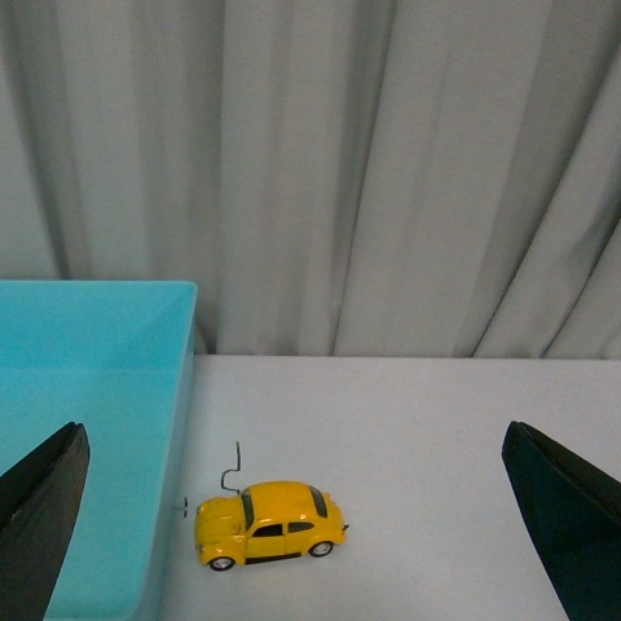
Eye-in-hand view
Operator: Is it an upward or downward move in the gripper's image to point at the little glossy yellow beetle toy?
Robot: It's down.
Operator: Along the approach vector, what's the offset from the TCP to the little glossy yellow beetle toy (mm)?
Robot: About 150 mm along the axis.
